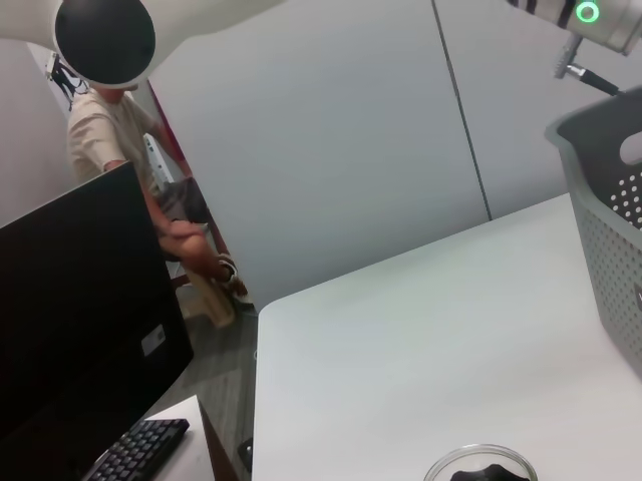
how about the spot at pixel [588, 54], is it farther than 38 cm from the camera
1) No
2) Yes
2
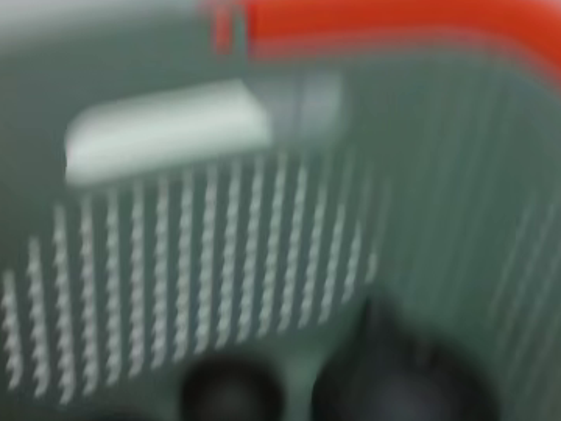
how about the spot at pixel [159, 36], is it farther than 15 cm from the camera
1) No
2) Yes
2
